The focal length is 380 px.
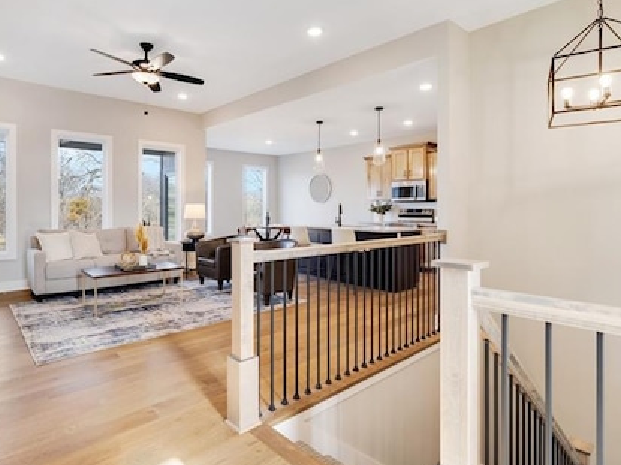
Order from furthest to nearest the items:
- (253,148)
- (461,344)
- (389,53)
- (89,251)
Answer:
(253,148), (89,251), (389,53), (461,344)

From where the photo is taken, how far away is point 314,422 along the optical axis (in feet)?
8.62

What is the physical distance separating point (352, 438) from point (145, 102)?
18.5 ft

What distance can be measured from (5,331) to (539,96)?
5439 mm

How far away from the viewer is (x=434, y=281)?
439 cm

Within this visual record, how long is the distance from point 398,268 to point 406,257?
0.17 m

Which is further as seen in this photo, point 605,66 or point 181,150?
point 181,150

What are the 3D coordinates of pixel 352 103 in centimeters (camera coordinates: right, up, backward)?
(58, 187, -544)

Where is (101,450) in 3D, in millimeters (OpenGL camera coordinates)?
(-1078, -1107, -1929)

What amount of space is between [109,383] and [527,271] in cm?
363

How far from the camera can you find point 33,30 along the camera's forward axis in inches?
136

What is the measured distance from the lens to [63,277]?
15.1ft

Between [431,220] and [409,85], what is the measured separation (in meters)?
3.44

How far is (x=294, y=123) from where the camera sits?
660cm

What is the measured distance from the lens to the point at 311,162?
9804mm

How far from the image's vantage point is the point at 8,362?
2.83 meters

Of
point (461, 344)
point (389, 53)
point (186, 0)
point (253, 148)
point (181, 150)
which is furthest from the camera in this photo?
point (253, 148)

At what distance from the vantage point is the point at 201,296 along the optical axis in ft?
16.4

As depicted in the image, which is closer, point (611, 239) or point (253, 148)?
point (611, 239)

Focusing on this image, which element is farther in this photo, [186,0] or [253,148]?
[253,148]

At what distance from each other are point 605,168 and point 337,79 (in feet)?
9.01

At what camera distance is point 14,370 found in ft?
8.91

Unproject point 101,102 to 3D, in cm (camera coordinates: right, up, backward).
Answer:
(-330, 205, -555)
